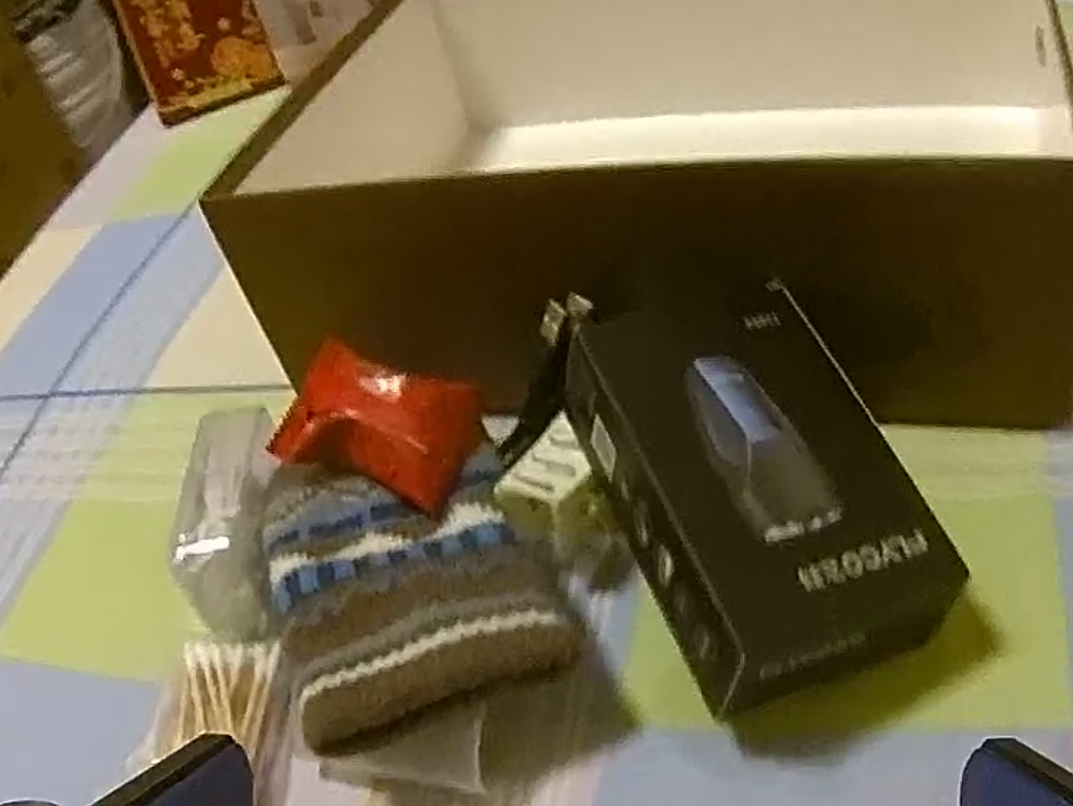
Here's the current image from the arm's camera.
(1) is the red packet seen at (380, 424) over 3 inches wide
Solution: no
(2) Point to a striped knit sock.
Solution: (418, 600)
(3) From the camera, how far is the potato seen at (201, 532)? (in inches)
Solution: not in the image
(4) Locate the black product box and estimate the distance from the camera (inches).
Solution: (763, 496), 12.7 inches
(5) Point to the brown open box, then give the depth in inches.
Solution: (681, 261), 15.1 inches
